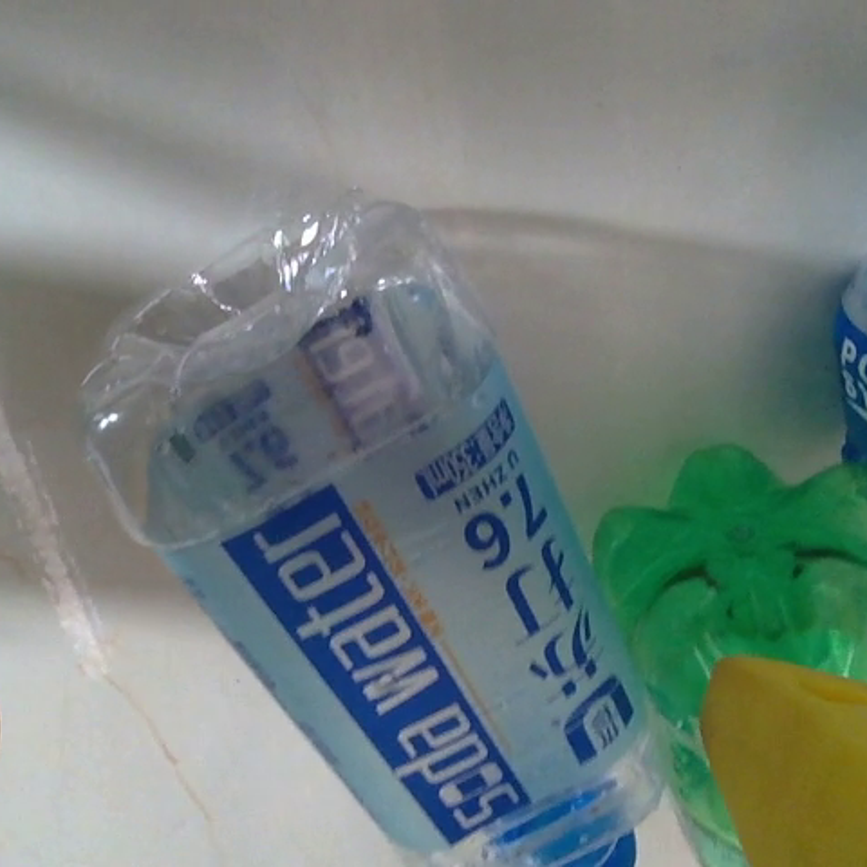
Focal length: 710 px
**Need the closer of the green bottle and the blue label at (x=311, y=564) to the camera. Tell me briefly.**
That would be the blue label.

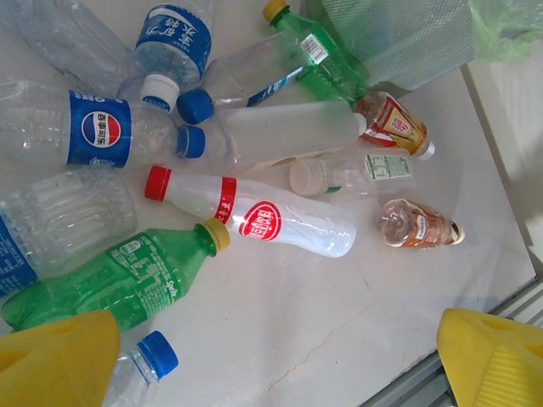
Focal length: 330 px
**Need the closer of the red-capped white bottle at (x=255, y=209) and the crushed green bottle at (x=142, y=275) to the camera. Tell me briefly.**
That would be the crushed green bottle.

